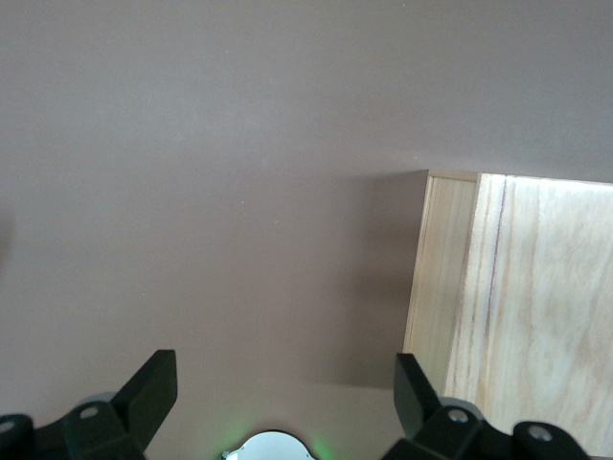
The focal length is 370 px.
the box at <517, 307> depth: 439 mm.
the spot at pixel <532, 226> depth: 421 mm.
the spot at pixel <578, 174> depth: 618 mm.
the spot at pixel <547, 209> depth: 418 mm.
